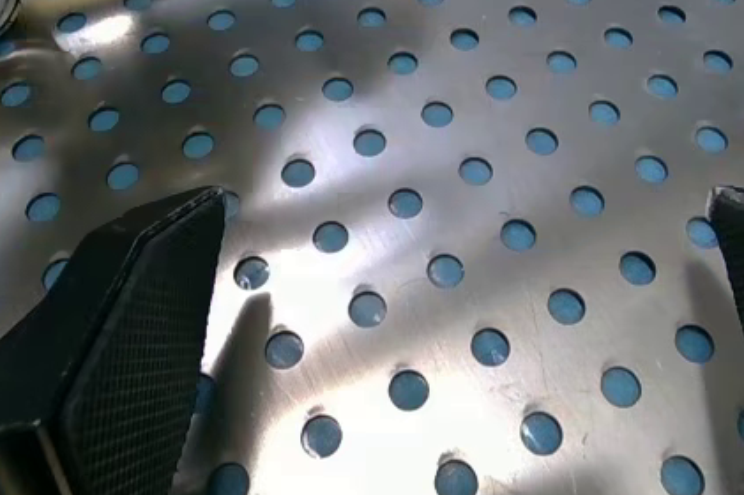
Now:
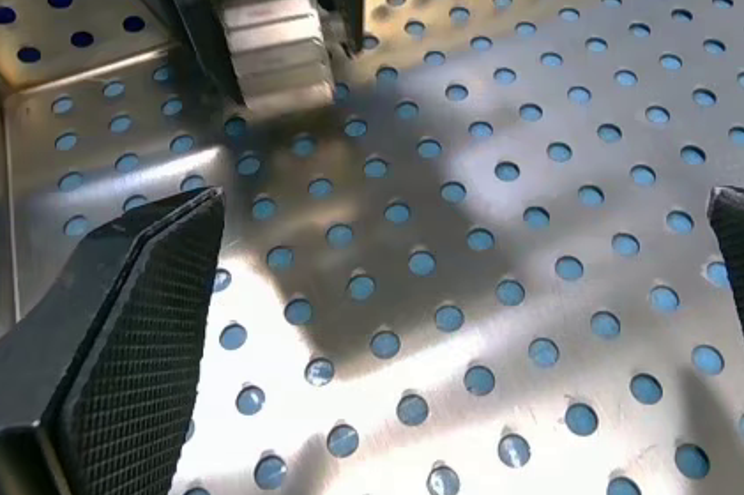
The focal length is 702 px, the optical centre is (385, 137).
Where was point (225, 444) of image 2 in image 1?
hidden
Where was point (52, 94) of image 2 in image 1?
out of view
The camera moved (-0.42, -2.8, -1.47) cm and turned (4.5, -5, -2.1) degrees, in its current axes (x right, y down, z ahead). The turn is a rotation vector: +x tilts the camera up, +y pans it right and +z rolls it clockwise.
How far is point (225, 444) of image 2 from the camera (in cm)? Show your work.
Match in image 1: hidden, so can't triangulate
Depth ≈ 13.8 cm
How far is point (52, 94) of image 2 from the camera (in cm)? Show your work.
Match in image 1: out of view, so can't triangulate
Depth ≈ 19.9 cm
